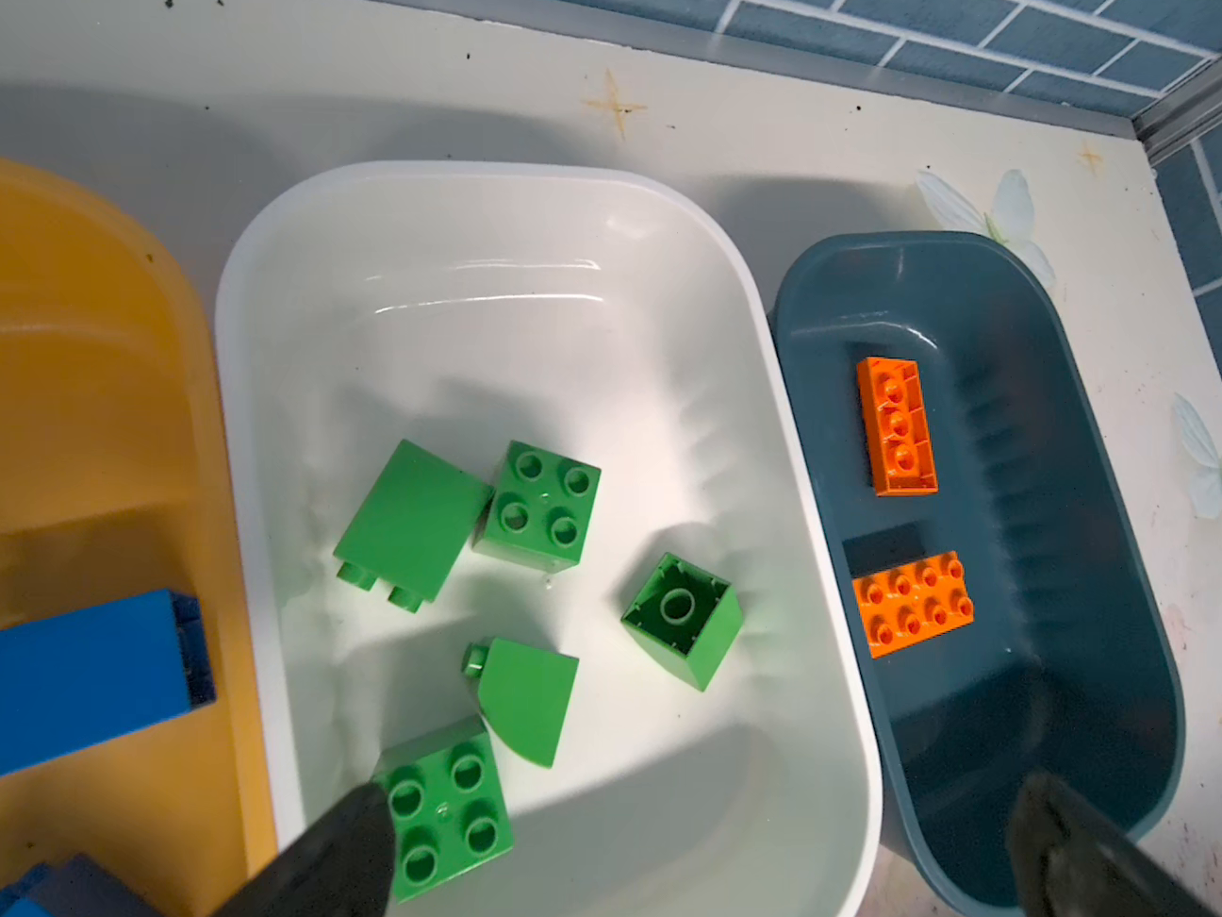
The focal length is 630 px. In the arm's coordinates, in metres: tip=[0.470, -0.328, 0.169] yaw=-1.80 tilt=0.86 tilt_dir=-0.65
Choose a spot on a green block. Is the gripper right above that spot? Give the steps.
Green block: pixel (413, 523)
Where the gripper would land: (529, 725)
Error right in the image: about -0.040 m
Error up in the image: about 0.055 m
Image right, in the arm's axes = (cos(yaw), sin(yaw)) = (cos(-1.80), sin(-1.80)) = (-0.227, -0.974)
Image up, in the arm's axes = (-sin(yaw), cos(yaw)) = (0.974, -0.227)
Move = error right * image right + error up * image up = -0.040 * (-0.227, -0.974) + 0.055 * (0.974, -0.227) = (0.063, 0.026) m
Goal = tip + move = (0.470, -0.328) + (0.063, 0.026) = (0.533, -0.302) m
Distance to move = sqrt(0.063^2 + 0.026^2) = 0.068 m
Lined up (within 0.02 m)? 0.068 >= 0.02, so no
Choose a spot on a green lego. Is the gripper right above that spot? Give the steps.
Green lego: pixel (538, 519)
Where the gripper would land: (529, 725)
Error right in the image: about -0.003 m
Error up in the image: about 0.058 m
Image right, in the arm's axes = (cos(yaw), sin(yaw)) = (cos(-1.80), sin(-1.80)) = (-0.227, -0.974)
Image up, in the arm's axes = (-sin(yaw), cos(yaw)) = (0.974, -0.227)
Move = error right * image right + error up * image up = -0.003 * (-0.227, -0.974) + 0.058 * (0.974, -0.227) = (0.057, -0.010) m
Goal = tip + move = (0.470, -0.328) + (0.057, -0.010) = (0.527, -0.338) m
Distance to move = sqrt(0.057^2 + (-0.010)^2) = 0.058 m
Lined up (within 0.02 m)? 0.058 >= 0.02, so no
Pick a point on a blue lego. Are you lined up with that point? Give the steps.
Blue lego: pixel (74, 680)
Where the gripper would land: (529, 725)
Error right in the image: about -0.111 m
Error up in the image: about 0.015 m
Image right, in the arm's axes = (cos(yaw), sin(yaw)) = (cos(-1.80), sin(-1.80)) = (-0.227, -0.974)
Image up, in the arm's axes = (-sin(yaw), cos(yaw)) = (0.974, -0.227)
Move = error right * image right + error up * image up = -0.111 * (-0.227, -0.974) + 0.015 * (0.974, -0.227) = (0.040, 0.105) m
Goal = tip + move = (0.470, -0.328) + (0.040, 0.105) = (0.510, -0.223) m
Distance to move = sqrt(0.040^2 + 0.105^2) = 0.112 m
Lined up (within 0.02 m)? 0.112 >= 0.02, so no
